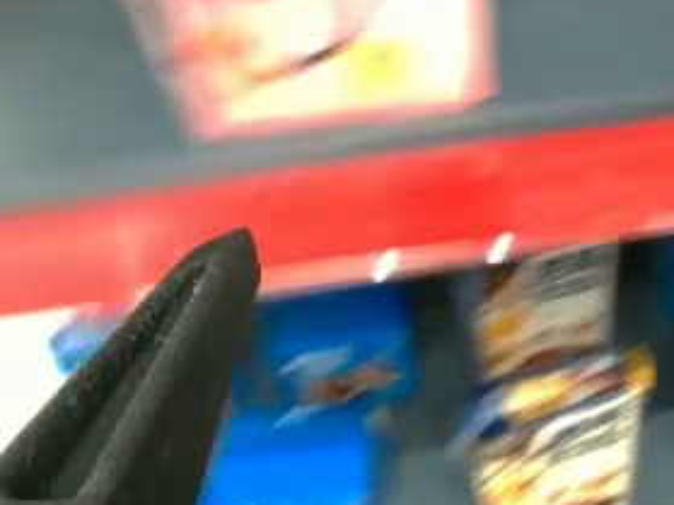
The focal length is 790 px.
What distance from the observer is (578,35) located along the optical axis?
11.18 inches

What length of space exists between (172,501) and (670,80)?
8.95 inches

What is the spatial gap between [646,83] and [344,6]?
0.344 ft

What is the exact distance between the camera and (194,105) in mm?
275

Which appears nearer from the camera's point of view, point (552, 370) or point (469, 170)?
point (469, 170)

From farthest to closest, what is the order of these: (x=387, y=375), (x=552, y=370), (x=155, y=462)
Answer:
(x=387, y=375) > (x=552, y=370) > (x=155, y=462)

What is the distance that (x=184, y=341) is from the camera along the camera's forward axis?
0.106 metres

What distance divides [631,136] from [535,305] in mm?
337

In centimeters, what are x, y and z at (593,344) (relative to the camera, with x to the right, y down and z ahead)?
(21.1, 7.5, 62.1)

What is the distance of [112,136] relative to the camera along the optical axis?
0.293 metres

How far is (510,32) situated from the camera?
11.47 inches

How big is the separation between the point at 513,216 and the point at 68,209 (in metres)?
0.144

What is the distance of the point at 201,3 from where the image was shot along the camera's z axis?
247 mm

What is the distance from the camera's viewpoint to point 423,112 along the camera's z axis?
10.65 inches

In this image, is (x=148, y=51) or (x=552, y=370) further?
(x=552, y=370)

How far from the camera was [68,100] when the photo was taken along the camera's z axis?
1.025ft

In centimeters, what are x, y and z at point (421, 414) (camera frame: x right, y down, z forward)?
(7.0, 13.2, 63.5)

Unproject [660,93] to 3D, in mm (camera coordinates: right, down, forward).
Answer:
(110, -55, 257)

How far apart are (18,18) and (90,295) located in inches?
5.28

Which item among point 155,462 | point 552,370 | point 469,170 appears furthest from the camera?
point 552,370

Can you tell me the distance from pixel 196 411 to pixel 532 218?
18.5cm

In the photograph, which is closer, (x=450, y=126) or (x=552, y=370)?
(x=450, y=126)

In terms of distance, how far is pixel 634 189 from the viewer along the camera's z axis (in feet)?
0.857
